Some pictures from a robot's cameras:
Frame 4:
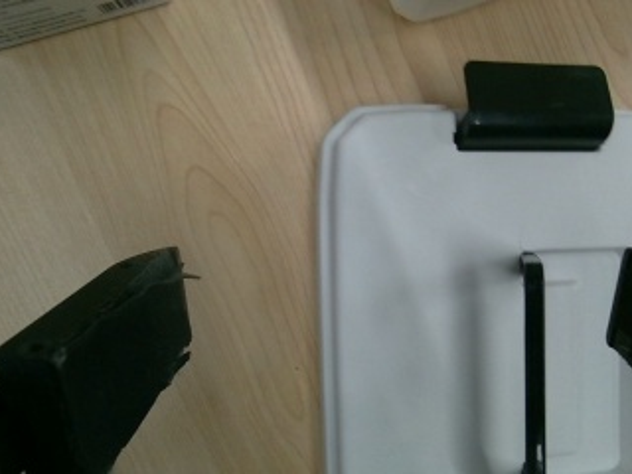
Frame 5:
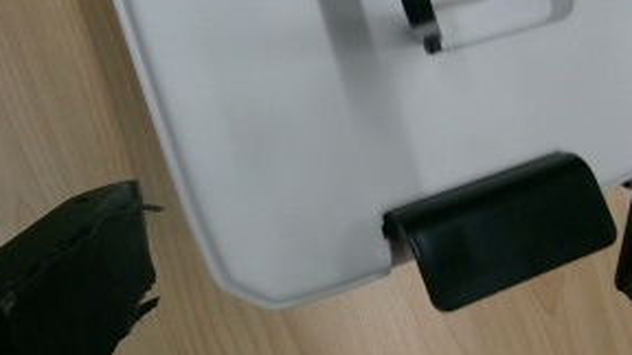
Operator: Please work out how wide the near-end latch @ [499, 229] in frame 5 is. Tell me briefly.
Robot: About 0.032 metres.
